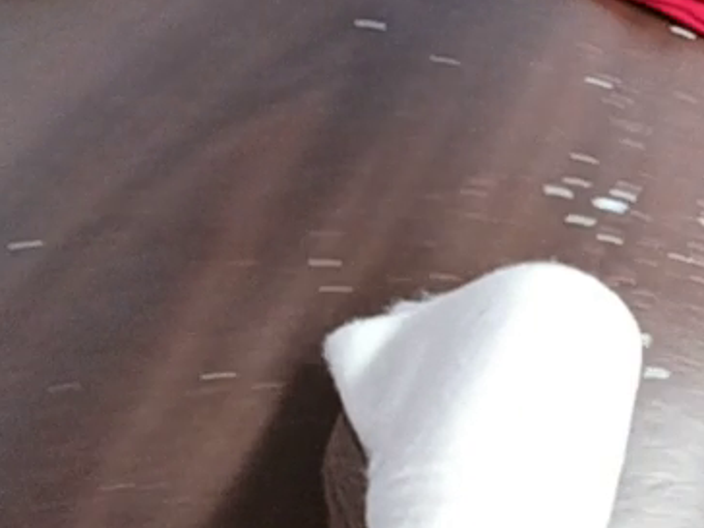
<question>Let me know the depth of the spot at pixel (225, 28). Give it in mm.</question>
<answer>The camera is 185 mm from the spot at pixel (225, 28).</answer>
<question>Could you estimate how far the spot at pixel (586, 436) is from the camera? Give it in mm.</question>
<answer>Depth: 84 mm.</answer>
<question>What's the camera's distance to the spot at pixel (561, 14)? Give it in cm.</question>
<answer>I'd estimate 20.8 cm.</answer>
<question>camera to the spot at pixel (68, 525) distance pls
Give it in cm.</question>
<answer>Somewhere near 11.5 cm.</answer>
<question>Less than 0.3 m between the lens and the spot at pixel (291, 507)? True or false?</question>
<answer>true</answer>
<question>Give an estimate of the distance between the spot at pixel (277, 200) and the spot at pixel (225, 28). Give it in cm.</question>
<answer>~6.5 cm</answer>
